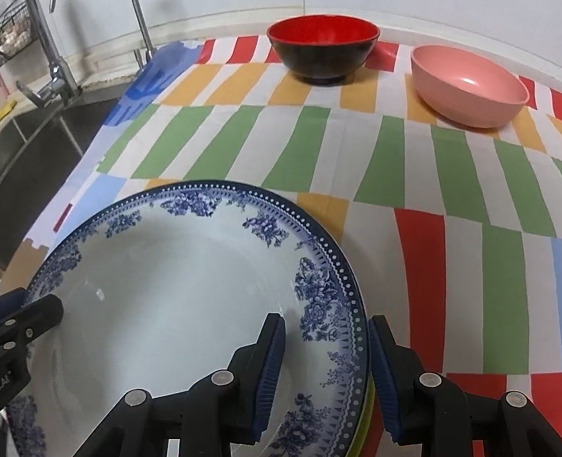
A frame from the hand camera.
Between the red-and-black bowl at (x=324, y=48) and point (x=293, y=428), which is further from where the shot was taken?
The red-and-black bowl at (x=324, y=48)
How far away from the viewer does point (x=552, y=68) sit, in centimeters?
About 23.9 centimeters
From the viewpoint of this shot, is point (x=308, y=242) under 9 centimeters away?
No
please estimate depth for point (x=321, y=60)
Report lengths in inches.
About 9.4 inches
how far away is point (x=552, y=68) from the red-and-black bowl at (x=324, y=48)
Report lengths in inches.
About 13.6 inches
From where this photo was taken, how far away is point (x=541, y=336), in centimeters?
About 11.9 centimeters
